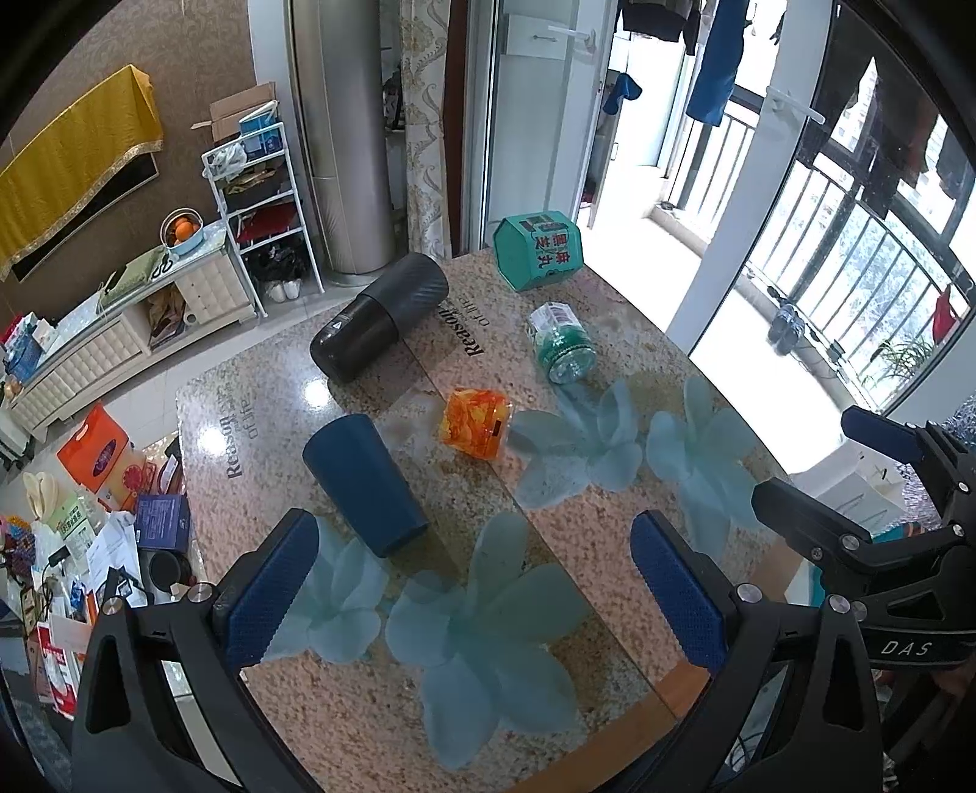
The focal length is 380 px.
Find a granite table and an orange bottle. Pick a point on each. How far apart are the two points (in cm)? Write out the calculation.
Granite table: pixel (610, 537), depth ~ 32.9 cm
Orange bottle: pixel (476, 421), depth ~ 32.3 cm
Offset in the image plane ~ 17.1 cm
Depth offset = 32.9 - 32.3 = 0.6 cm
Distance = sqrt(offset in the image plane**2 + depth offset**2) = sqrt(17.1**2 + 0.6**2) = 17.1 cm
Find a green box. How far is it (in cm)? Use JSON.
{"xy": [537, 251], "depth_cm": 43.8}
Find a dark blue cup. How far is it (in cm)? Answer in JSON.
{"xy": [363, 482], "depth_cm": 28.7}
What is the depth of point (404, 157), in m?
1.29
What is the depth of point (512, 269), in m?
0.49
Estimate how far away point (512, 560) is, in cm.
31.7
